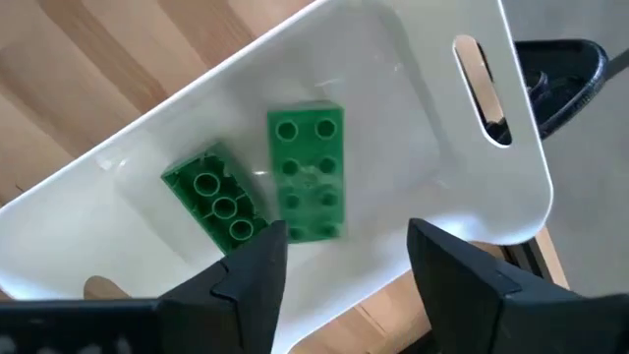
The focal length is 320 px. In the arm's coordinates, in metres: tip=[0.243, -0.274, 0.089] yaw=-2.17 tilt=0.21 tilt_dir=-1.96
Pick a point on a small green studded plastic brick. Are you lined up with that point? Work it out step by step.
Small green studded plastic brick: at (208, 182)
Spot straight below the gripper: (314, 171)
Offset right in the picture ≈ -0.057 m
Offset up in the picture ≈ -0.004 m
Picture right, in the arm's axes = (cos(yaw), sin(yaw)) = (cos(-2.17), sin(-2.17)) = (-0.564, -0.826)
Picture up, in the arm's axes = (-sin(yaw), cos(yaw)) = (0.826, -0.564)
Move = offset right × picture right + offset up × picture up = -0.057 × (-0.564, -0.826) + (-0.004) × (0.826, -0.564) = (0.029, 0.049) m
New position = tip + move = (0.243, -0.274) + (0.029, 0.049) = (0.272, -0.225) m
Distance to move = √(0.029² + 0.049²) = 0.057 m
Lined up (within 0.02 m)? 0.057 ≥ 0.02, so no
